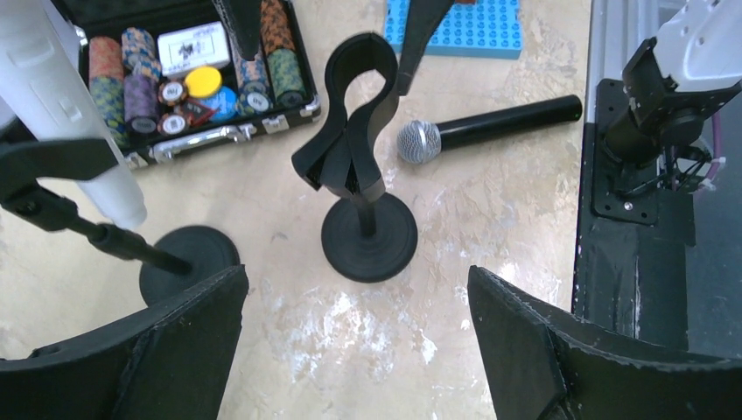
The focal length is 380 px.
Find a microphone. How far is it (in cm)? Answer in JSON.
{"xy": [426, 139], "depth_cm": 42.4}
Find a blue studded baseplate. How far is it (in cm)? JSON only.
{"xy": [478, 32], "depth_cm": 52.0}
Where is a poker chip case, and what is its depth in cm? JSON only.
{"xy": [292, 92], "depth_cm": 46.4}
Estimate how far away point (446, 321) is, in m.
0.401
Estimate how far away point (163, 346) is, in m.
0.087
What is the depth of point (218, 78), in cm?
49.7
